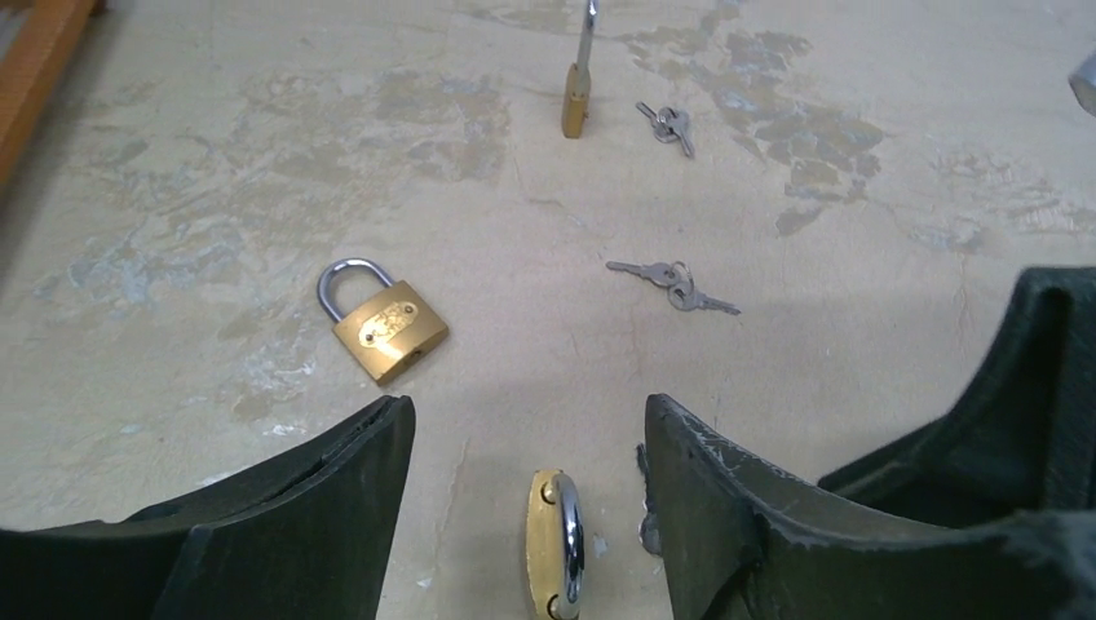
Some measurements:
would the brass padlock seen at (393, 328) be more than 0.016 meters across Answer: Yes
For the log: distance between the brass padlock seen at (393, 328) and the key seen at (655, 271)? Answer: 12.3 centimeters
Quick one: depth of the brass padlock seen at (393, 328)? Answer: 22.9 centimeters
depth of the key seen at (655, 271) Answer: 26.6 centimeters
